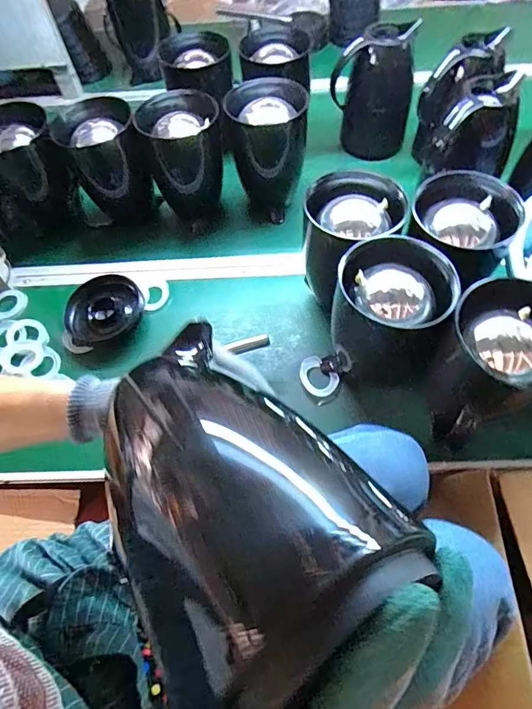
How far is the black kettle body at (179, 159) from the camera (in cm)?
75.8
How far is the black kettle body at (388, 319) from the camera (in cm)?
54.5
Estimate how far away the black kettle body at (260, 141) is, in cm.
75.1
